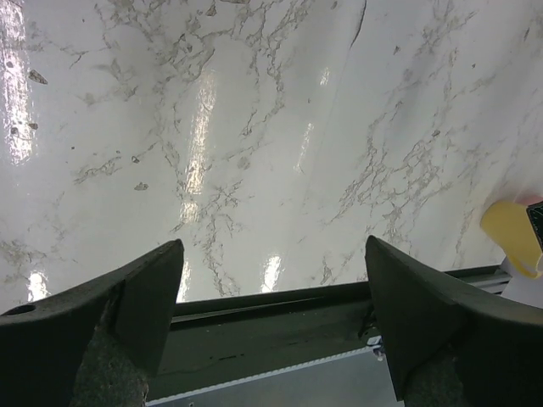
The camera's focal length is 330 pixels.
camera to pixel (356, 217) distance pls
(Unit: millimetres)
About 416 mm from the camera.
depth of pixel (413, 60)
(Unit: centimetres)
It's about 33.7 cm away.
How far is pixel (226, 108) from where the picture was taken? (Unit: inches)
Pixel (226, 108) sits about 11.1 in away.
